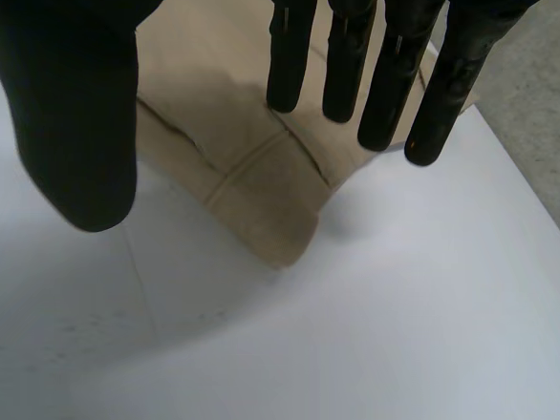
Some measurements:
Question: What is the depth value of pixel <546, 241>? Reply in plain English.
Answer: Close to 0.425 m.

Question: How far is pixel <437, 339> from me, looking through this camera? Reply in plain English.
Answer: Somewhere near 0.200 m.

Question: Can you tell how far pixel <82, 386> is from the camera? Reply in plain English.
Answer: Approximately 0.101 m.

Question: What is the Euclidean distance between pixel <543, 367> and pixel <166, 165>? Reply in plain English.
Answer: It comes to 0.283 m.

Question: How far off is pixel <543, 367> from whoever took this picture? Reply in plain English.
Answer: About 0.259 m.

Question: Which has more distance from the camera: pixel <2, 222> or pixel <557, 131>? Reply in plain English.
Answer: It's pixel <557, 131>.

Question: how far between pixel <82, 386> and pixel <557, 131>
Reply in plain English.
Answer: 0.578 m

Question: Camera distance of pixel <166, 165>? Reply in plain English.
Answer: Roughly 0.156 m from the viewpoint.

